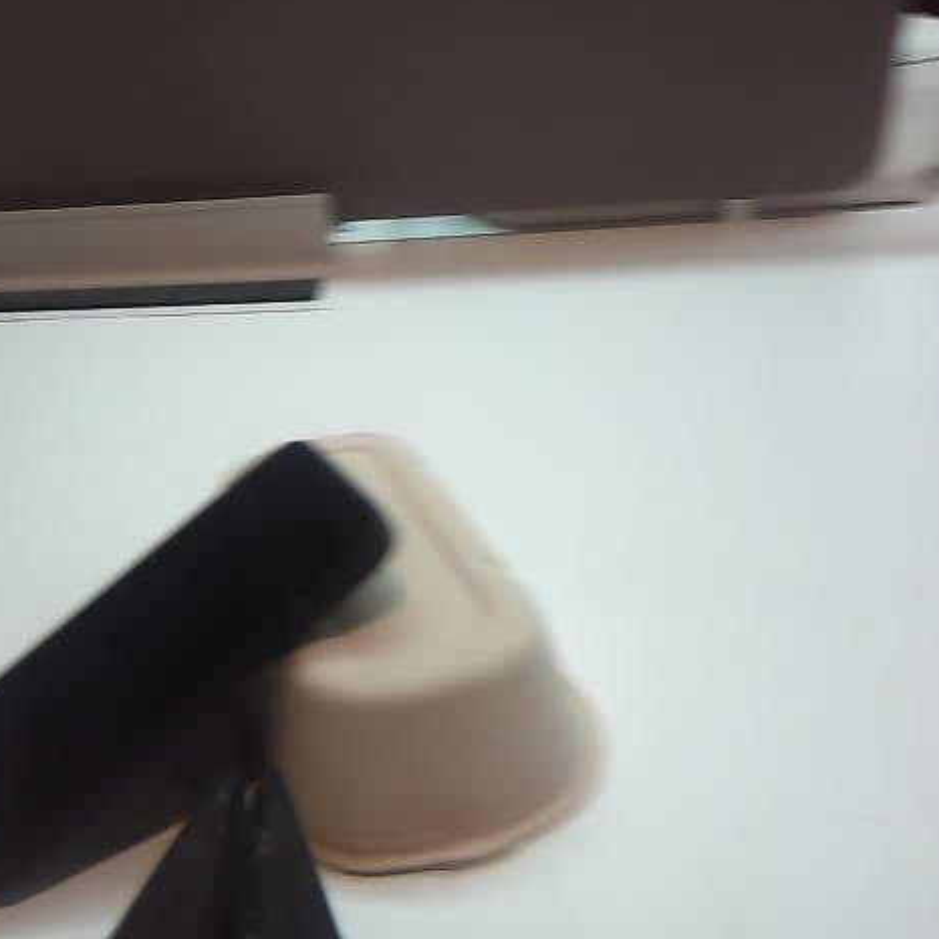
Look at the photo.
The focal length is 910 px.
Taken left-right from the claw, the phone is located 0.049 m left.
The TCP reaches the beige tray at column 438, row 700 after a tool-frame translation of 0.035 m right, 0.117 m down and 0.126 m forward.
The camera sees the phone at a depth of 0.277 m.
